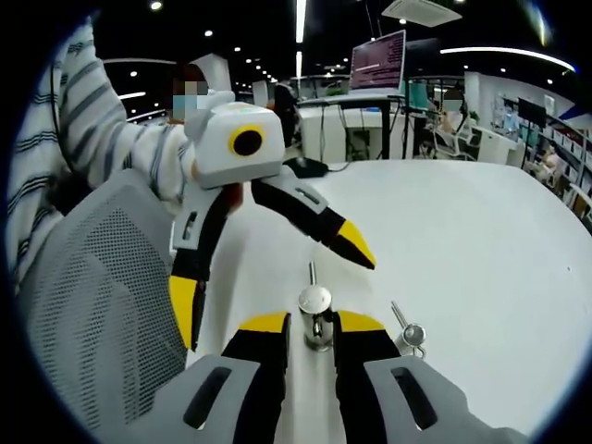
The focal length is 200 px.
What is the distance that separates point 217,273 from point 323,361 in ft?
0.49

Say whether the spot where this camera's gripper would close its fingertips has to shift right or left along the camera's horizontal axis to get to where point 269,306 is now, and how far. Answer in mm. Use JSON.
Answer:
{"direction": "left", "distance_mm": 37}

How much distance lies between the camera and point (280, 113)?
10.250 feet

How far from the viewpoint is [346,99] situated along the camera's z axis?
1.370ft

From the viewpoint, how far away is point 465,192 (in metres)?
0.30

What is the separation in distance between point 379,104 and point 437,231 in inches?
19.00

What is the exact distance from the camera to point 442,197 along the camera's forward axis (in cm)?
29.3

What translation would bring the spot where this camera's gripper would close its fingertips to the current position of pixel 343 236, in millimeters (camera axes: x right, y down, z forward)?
(26, -54, 29)

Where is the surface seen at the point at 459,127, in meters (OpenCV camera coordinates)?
(1.597, -1.030, 1.370)

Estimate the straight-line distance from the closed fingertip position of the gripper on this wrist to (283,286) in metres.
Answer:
0.07

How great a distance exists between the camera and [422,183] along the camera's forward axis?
341mm

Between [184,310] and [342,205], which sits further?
[342,205]

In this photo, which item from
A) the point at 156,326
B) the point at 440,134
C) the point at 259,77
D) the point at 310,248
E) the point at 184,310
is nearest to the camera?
the point at 184,310

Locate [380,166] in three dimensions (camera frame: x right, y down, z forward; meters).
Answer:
(0.178, -0.143, 0.427)

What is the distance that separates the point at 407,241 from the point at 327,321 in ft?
0.52

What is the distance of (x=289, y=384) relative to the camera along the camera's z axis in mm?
108

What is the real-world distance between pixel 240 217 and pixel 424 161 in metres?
0.49

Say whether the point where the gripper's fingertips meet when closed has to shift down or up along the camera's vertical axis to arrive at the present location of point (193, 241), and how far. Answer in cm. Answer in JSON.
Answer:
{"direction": "up", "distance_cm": 5.1}

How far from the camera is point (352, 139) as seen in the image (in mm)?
2172

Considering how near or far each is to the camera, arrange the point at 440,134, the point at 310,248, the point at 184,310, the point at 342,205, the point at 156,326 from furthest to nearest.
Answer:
the point at 440,134
the point at 342,205
the point at 310,248
the point at 156,326
the point at 184,310

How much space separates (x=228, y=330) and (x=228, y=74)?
5251 mm

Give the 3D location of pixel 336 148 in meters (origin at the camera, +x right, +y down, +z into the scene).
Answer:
(0.315, -0.796, 1.883)

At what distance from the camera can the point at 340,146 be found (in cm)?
186.5

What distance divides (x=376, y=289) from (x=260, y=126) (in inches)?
6.58

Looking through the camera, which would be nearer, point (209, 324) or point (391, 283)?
point (209, 324)

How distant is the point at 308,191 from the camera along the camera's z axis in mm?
161

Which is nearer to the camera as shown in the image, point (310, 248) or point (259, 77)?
point (310, 248)
